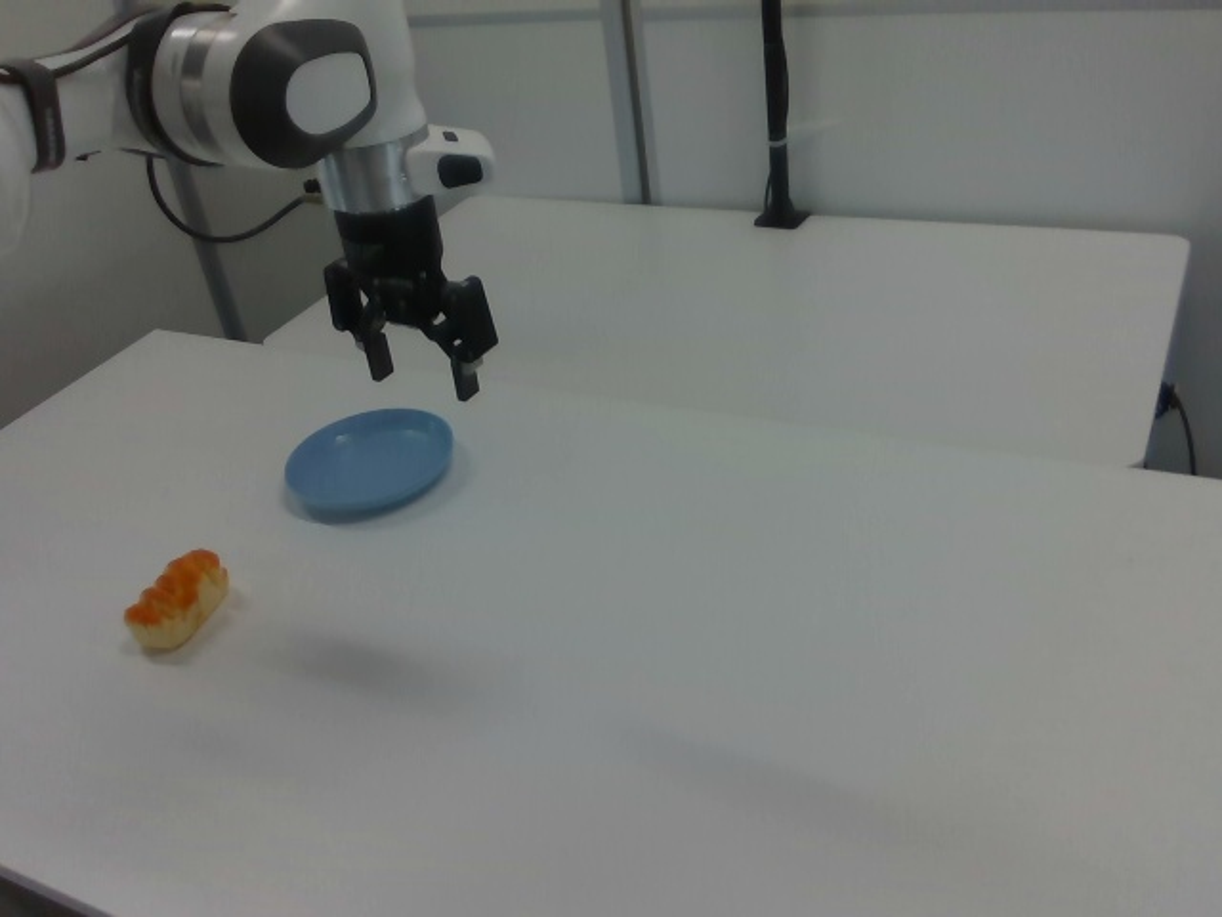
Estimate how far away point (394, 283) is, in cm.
90.0
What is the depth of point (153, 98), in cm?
73.9
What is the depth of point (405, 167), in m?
0.827
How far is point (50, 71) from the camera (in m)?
0.710
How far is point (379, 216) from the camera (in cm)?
86.4
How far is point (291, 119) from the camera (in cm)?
71.8
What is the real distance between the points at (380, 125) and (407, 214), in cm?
7.2
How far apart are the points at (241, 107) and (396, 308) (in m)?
0.235
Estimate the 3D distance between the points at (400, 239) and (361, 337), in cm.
12.7
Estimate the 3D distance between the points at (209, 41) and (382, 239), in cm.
18.6
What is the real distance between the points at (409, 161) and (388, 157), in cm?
1.5
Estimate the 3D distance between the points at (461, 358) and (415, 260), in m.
0.084
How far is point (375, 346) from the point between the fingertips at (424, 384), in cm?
5.2
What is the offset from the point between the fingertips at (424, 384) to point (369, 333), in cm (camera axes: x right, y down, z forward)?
-4.3, -4.1, -1.4
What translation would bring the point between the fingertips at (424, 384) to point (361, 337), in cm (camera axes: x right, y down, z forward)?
-5.0, -3.9, -0.9
